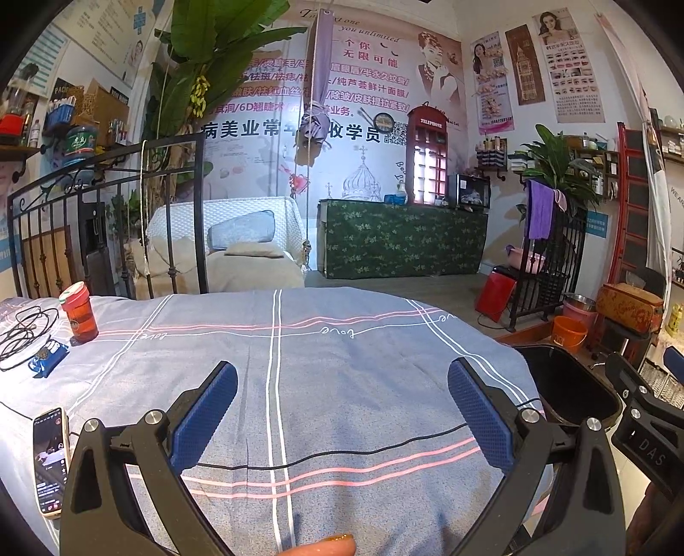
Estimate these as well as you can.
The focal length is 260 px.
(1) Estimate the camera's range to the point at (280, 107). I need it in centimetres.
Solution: about 214.5 centimetres
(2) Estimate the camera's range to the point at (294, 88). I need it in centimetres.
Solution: about 210.5 centimetres
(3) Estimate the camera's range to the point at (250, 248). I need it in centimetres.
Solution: about 157.9 centimetres
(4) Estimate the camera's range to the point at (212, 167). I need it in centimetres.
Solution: about 215.7 centimetres
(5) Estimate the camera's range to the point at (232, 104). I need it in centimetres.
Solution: about 199.0 centimetres
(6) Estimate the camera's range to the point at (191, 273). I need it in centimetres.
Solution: about 134.3 centimetres
